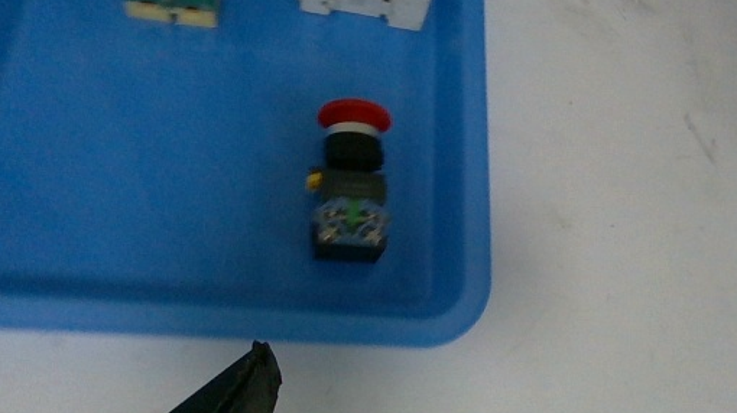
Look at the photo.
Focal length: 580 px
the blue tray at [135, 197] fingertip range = 240 millimeters
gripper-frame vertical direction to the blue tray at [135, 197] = down
